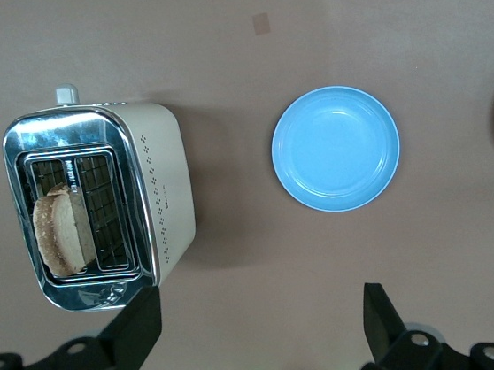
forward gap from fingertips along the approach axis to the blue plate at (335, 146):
38.9 centimeters
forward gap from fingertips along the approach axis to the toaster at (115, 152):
22.2 centimeters
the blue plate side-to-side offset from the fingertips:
Right: 8.7 centimeters
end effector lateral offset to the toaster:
Left: 18.0 centimeters
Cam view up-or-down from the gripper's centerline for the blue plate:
Up
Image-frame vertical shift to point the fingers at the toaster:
Up
